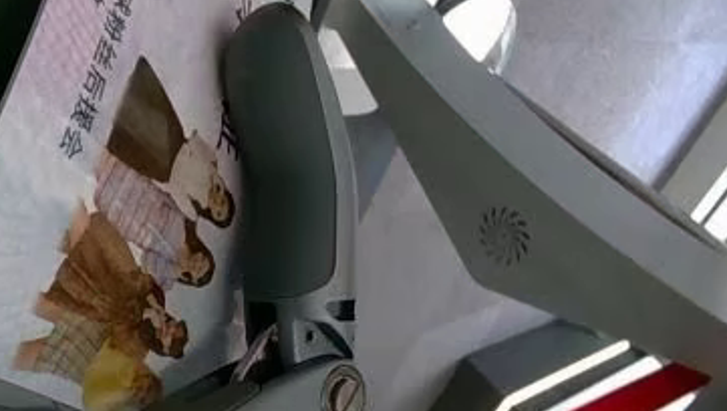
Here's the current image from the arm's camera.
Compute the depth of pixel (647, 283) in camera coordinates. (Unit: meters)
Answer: I'd say 1.23 metres.
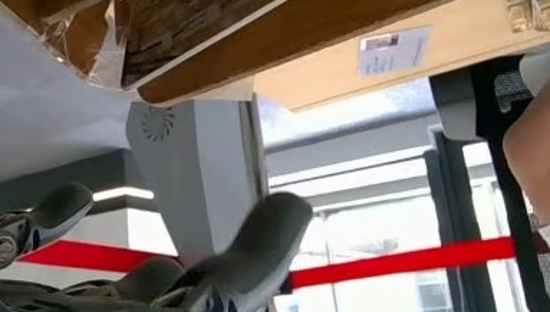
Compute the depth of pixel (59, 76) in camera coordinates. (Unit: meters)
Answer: I'd say 2.31 metres.
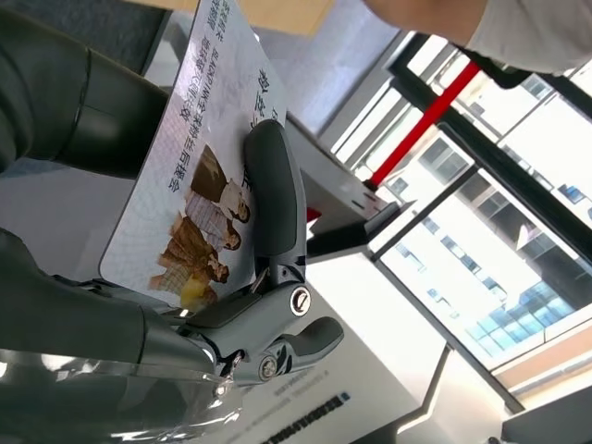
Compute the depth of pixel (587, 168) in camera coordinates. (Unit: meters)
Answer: I'd say 3.14 metres.
